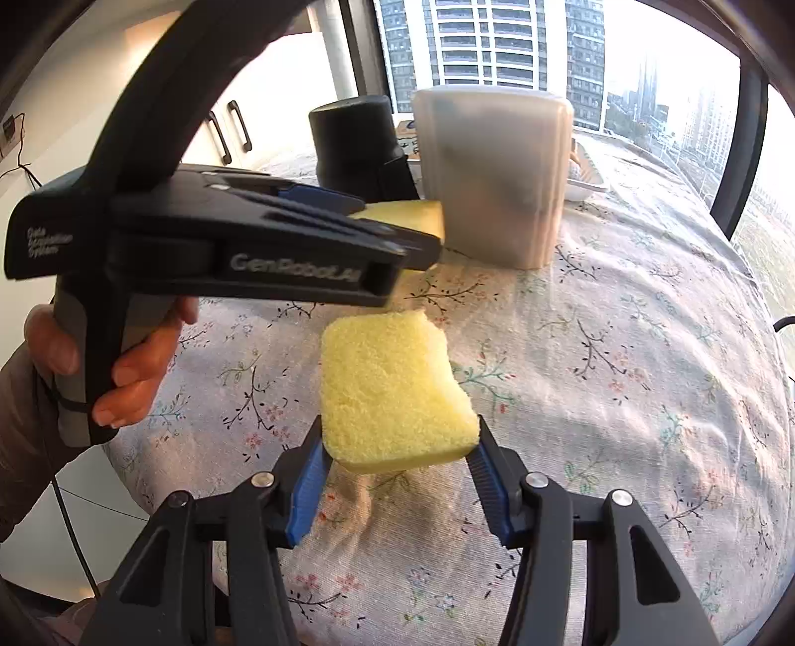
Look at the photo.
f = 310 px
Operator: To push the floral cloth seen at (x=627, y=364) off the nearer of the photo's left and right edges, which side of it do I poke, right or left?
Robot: Left
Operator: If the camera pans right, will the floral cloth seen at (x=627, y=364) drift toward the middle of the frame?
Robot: Yes
